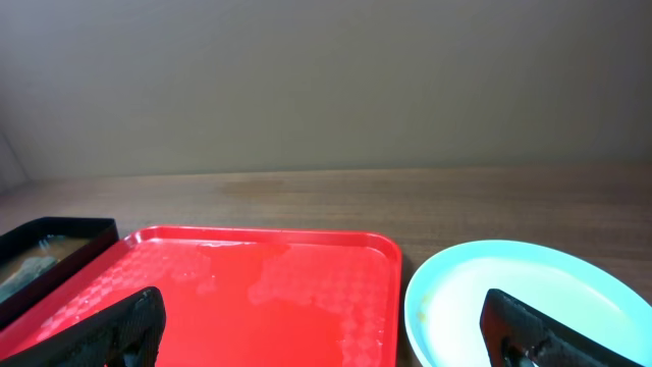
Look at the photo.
Would you need to slide right to line up with the red tray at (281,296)? -> no
right of the claw: the top plate at (553,280)? -> yes
Does the TCP fall short of the top plate at (553,280) after 0.1 meters along its heading? -> yes
how far do the fingers have to go forward to get to the red tray
Answer in metres. Use a full sentence. -> Depth-wise, along the approach, the red tray lies in front of the fingers by 0.199 meters.
